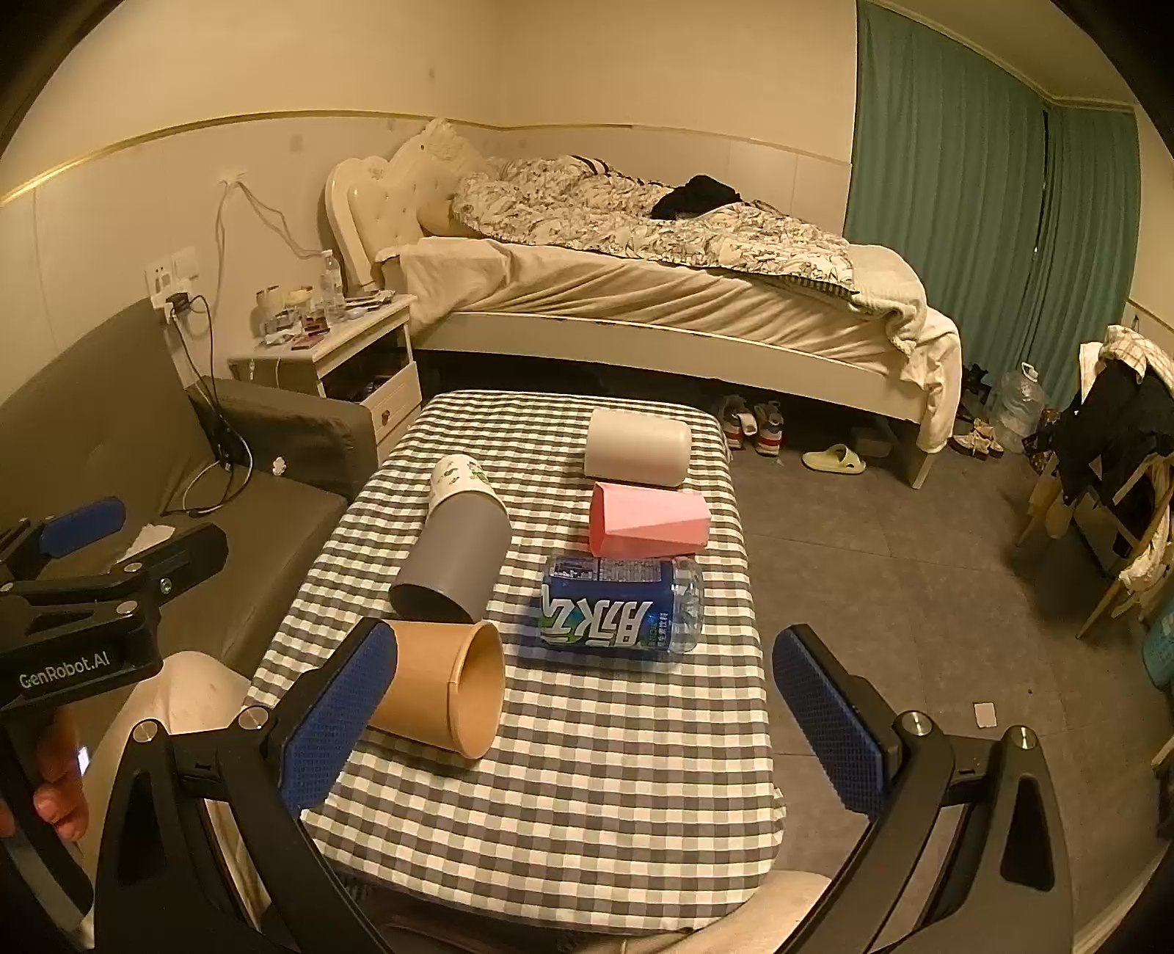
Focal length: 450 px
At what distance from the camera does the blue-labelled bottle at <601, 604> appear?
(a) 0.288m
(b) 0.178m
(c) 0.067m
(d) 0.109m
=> a
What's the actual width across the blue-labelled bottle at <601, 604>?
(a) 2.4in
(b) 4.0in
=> a
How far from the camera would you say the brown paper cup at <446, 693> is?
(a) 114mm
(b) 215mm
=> b
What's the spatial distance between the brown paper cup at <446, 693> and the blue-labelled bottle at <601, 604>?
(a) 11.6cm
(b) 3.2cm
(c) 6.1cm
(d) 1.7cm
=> a
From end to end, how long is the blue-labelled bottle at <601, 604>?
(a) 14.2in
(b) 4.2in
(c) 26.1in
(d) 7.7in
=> b
